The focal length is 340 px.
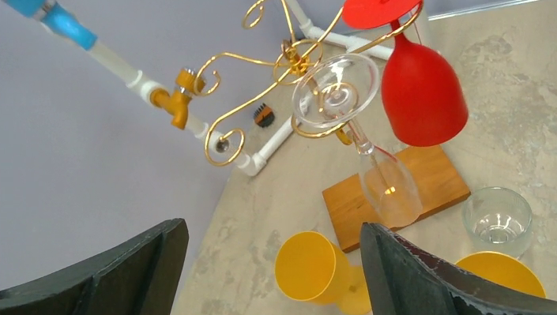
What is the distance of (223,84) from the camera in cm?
78.7

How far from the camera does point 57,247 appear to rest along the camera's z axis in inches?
20.97

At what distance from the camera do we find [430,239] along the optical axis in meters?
0.49

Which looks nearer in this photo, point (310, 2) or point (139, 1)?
point (139, 1)

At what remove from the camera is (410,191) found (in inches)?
13.93

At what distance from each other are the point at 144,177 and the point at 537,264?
63.3cm

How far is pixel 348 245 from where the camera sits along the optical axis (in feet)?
1.75

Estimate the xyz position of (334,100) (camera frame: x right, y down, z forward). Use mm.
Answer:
(43, -43, 257)

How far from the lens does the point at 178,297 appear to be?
693 millimetres

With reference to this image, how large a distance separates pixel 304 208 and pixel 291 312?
18.6 cm

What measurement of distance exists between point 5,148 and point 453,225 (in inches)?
25.55

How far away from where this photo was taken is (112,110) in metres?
0.60

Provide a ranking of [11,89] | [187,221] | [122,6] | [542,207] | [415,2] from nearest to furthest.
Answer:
[415,2], [542,207], [11,89], [122,6], [187,221]

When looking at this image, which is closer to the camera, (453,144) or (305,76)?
(305,76)

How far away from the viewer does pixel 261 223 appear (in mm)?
675

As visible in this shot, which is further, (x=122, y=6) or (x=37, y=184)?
(x=122, y=6)

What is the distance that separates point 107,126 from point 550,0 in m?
0.80

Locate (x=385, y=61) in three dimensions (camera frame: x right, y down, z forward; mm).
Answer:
(225, -202, 715)

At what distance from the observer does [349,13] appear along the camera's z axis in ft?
0.95

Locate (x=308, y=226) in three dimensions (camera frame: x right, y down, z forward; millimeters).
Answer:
(55, 127, 614)

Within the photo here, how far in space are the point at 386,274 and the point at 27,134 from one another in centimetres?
56.7

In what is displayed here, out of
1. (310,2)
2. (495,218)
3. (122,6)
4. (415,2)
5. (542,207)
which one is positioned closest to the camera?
(415,2)

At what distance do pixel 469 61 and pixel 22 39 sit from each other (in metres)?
0.72
